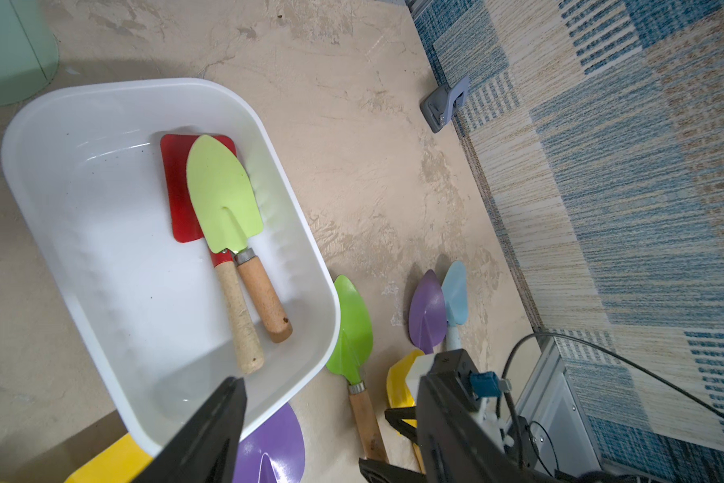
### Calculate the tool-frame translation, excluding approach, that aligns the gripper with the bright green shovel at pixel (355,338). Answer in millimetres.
Shift 26 mm right and 155 mm down.

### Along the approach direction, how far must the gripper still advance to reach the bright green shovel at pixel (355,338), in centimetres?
17.0 cm along the approach axis.

